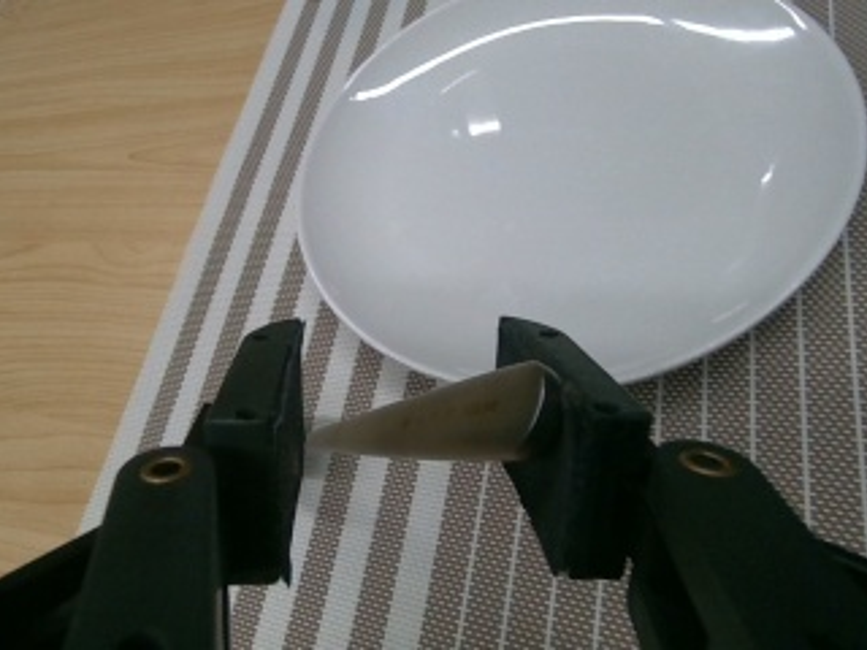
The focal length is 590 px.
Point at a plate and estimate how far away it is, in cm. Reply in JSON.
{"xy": [586, 158], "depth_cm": 23.5}
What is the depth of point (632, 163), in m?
0.227
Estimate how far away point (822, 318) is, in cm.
18.4
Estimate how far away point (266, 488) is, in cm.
7.4
